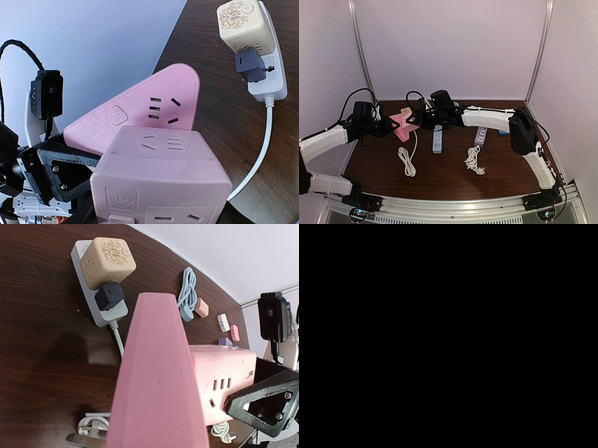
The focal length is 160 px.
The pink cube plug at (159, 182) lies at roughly 2.1 in from the camera.
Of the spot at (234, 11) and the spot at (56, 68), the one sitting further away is the spot at (56, 68).
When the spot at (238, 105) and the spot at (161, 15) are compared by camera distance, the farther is the spot at (161, 15).
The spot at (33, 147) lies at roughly 5.1 in from the camera.
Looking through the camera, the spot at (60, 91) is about 6.3 in away.
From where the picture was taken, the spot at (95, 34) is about 15.0 in away.
